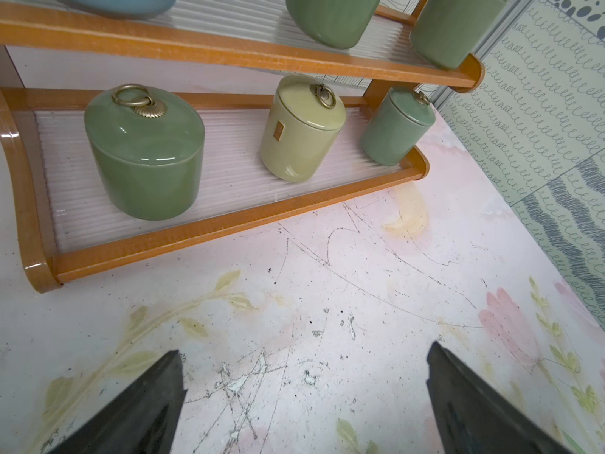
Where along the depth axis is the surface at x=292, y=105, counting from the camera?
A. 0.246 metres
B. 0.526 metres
A. 0.246 metres
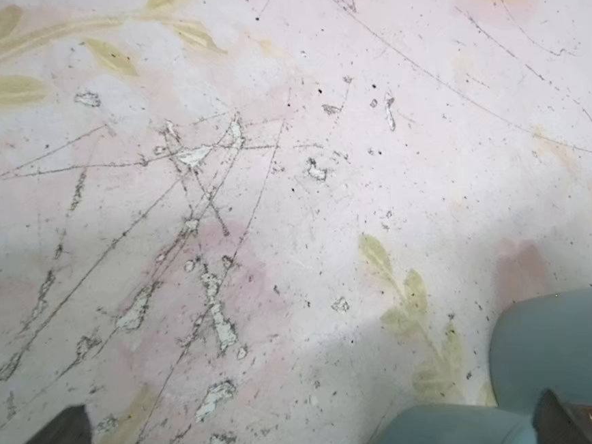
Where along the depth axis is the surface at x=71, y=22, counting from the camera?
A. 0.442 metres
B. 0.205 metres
B. 0.205 metres
